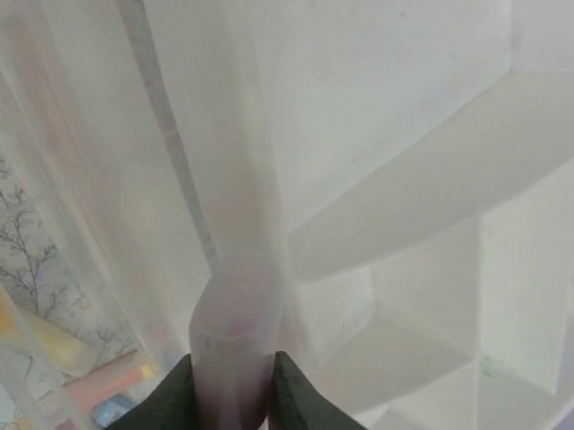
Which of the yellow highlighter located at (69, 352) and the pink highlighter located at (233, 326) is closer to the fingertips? The pink highlighter.
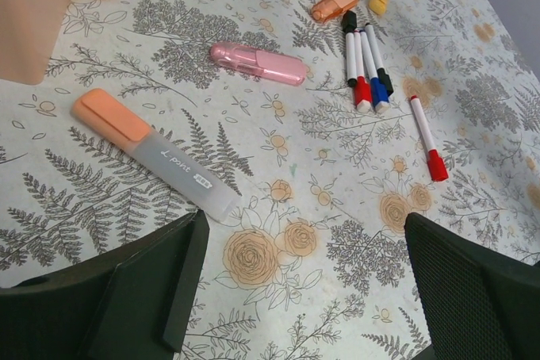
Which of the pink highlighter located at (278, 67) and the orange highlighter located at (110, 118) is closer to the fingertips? The orange highlighter.
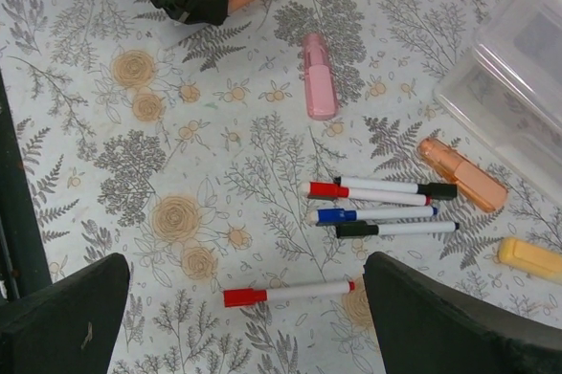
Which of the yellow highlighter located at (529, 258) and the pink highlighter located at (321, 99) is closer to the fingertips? The pink highlighter.
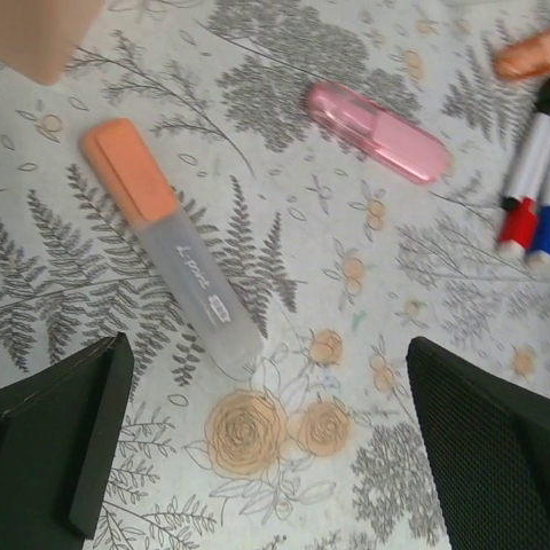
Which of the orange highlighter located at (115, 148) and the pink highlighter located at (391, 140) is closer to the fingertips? The orange highlighter.
